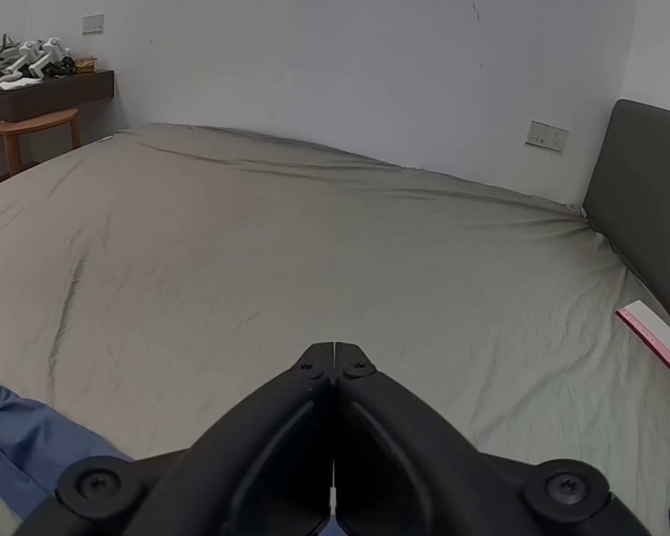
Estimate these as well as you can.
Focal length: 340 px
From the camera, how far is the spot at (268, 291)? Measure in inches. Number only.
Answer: 23.6
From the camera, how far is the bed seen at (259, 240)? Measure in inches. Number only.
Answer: 28.5
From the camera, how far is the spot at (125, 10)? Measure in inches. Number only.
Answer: 42.5
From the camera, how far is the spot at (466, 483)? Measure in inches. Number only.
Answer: 2.1
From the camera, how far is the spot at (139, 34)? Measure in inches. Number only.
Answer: 45.1
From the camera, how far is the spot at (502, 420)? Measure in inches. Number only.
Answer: 16.9
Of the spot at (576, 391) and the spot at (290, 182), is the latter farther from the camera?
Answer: Yes
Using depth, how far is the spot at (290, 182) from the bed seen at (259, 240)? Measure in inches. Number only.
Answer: 13.4
